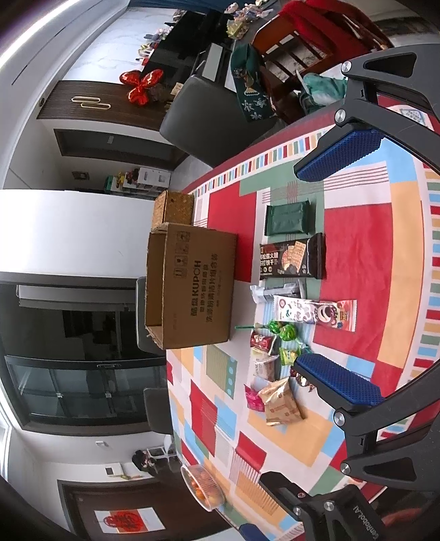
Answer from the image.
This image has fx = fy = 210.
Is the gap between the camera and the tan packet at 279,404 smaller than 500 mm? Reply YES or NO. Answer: YES.
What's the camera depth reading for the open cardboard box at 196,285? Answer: 373 mm.
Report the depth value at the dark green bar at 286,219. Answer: 307 mm.
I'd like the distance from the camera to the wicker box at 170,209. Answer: 588 mm.
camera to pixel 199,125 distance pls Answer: 666 mm.
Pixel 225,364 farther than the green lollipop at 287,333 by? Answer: 158 mm.
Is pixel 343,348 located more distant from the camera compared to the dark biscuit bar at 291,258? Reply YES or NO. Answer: NO.
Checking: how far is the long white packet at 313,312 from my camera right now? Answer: 255 mm.
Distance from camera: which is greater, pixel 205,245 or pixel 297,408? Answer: Pixel 205,245.
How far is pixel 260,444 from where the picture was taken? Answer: 322 mm.
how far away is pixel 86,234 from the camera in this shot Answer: 1181 mm.
